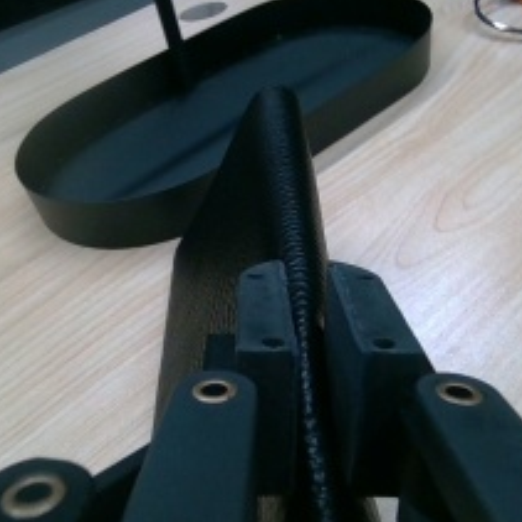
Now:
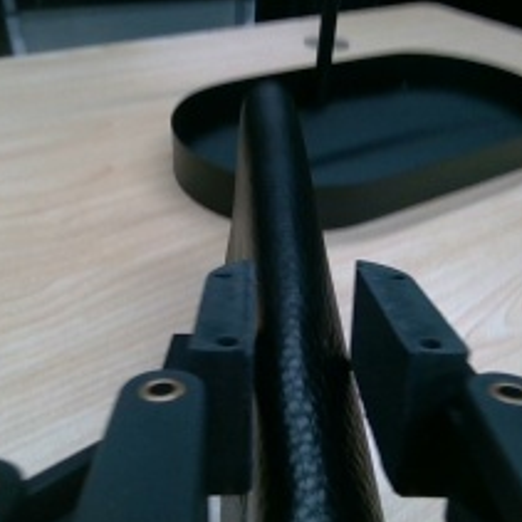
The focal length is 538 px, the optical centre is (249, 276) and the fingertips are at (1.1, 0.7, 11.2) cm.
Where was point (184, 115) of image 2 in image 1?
[39, 146]
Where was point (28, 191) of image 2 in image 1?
out of view
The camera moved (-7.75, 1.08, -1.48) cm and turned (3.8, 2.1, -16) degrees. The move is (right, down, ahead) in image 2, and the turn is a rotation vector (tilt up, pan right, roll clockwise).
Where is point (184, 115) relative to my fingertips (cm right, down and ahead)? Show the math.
Match in image 1: (39, 146)
Lens distortion: small
Without the rotation = (39, 146) rotated by (-3.8, -2.1, 16) degrees = (59, 126)
Parallax in x = 59 - 184 = -125 px
Pixels from centre = 59 - 249 = -190 px
Depth = (focal length * move right - pixels from centre * move ahead) / parallax = (538 * (-7.75) - (-190) * (-1.48)) / (-125) = (-4169.5 - 281.2) / (-125) = -4450.7 / (-125) = 35.6 cm
Right of the camera = (x - centre x) * depth / focal length = (184 - 249) * 35.6 / 538 = -4.3 cm
Down from the camera = (y - centre y) * depth / focal length = (115 - 276) * 35.6 / 538 = -10.7 cm
From the fingertips = (right, down, depth) - fingertips = (-4.3, -10.7, 35.6) - (1.1, 0.7, 11.2) = (-5.4, -11.4, 24.4) cm
Between the fingers? no
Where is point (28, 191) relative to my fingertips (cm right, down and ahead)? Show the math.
Match in image 1: out of view, so can't triangulate
Depth by eye: about 31.0 cm
Right of the camera: about -12.9 cm
Down from the camera: about -4.9 cm
From the fingertips = (right, down, depth) - fingertips = (-12.9, -4.9, 31.0) - (1.1, 0.7, 11.2) = (-14.0, -5.6, 19.8) cm
Between the fingers? no
